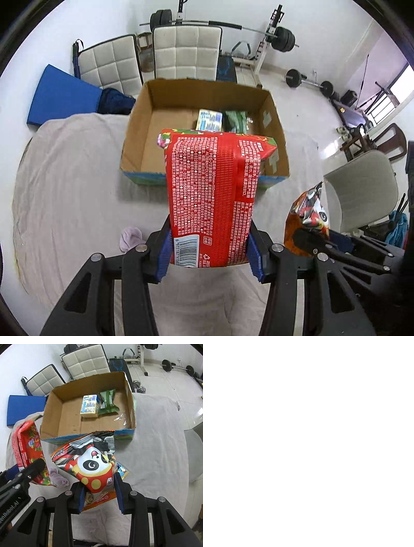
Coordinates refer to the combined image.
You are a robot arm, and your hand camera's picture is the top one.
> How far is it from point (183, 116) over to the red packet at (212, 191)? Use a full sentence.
The red packet at (212, 191) lies at a distance from point (183, 116) of about 0.385 m.
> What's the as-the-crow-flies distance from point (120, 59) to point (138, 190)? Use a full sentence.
The 3D distance between point (120, 59) and point (138, 190) comes to 0.787 m.
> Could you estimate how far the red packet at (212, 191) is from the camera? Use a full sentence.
The picture puts the red packet at (212, 191) at a depth of 0.082 m.
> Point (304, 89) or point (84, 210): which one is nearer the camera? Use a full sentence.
When point (304, 89) and point (84, 210) are compared by distance to the camera, the closer is point (84, 210).
